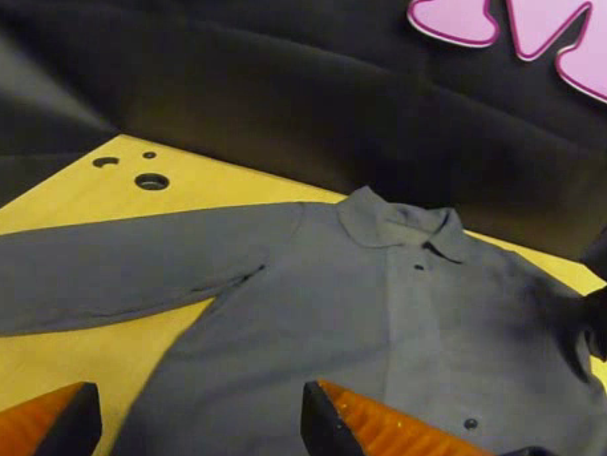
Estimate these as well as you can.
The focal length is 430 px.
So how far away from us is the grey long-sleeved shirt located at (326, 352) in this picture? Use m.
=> 0.412 m.
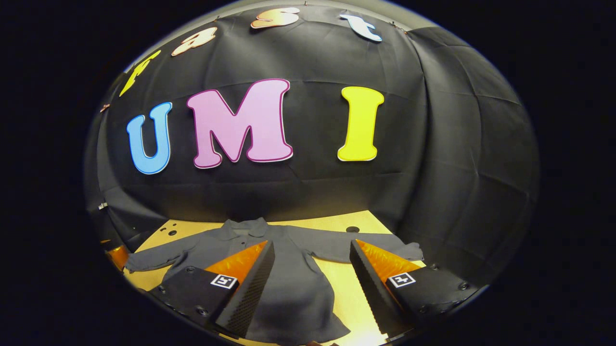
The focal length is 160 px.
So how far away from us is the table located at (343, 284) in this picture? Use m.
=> 0.309 m.
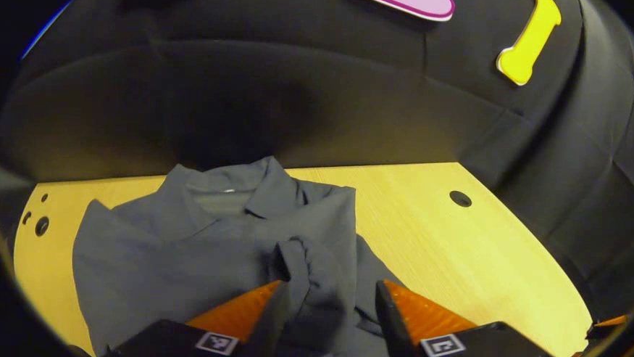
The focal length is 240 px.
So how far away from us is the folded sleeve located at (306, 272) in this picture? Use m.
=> 0.176 m.
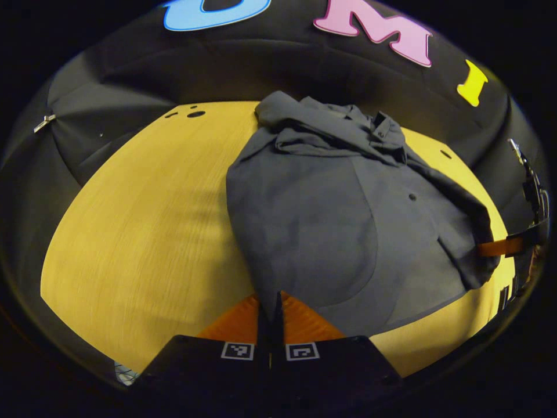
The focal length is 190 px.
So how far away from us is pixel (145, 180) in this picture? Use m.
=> 0.257 m.
